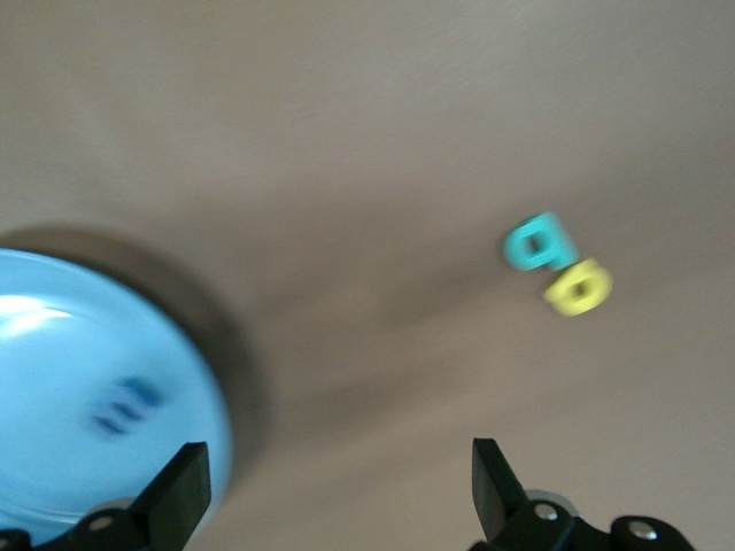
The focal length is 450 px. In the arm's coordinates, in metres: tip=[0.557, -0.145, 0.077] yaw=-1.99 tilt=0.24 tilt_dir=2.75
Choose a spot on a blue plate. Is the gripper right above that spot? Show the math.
Blue plate: at (108, 389)
Where the gripper would land: (350, 344)
Offset right in the image ~ -0.133 m
Offset up in the image ~ -0.021 m
Image right, in the arm's axes = (cos(yaw), sin(yaw)) = (cos(-1.99), sin(-1.99)) = (-0.407, -0.913)
Image up, in the arm's axes = (-sin(yaw), cos(yaw)) = (0.913, -0.407)
Move = offset right * image right + offset up * image up = -0.133 * (-0.407, -0.913) + (-0.021) * (0.913, -0.407) = (0.035, 0.130) m
Goal = tip + move = (0.557, -0.145) + (0.035, 0.130) = (0.592, -0.015) m
Distance to move = sqrt(0.035**2 + 0.130**2) = 0.135 m
Lined up (within 0.02 m)? 0.135 >= 0.02, so no
